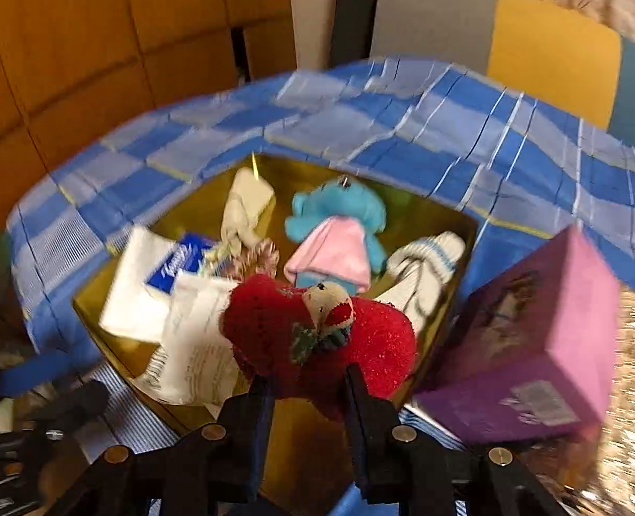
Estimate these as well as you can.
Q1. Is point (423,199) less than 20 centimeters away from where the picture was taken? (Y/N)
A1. N

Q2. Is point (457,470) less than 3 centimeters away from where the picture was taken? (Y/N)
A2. N

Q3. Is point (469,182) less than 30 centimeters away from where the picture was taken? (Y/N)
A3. N

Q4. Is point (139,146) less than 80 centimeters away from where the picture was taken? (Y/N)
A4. Y

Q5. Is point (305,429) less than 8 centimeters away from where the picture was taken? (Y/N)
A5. N

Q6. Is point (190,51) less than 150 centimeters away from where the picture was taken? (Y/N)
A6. Y

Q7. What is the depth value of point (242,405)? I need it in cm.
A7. about 8.8 centimeters

